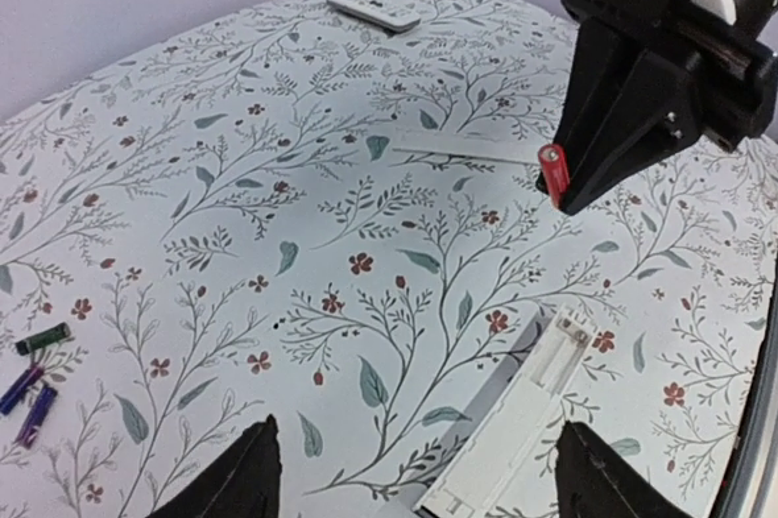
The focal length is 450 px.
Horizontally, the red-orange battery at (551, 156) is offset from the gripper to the right.
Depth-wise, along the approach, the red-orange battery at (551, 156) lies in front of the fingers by 10.3 centimetres.
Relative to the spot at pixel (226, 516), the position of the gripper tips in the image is higher.
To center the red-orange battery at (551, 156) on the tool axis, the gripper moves 5.2 centimetres right and 3.6 centimetres up.
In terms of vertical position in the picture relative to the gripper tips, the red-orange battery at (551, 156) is further up.
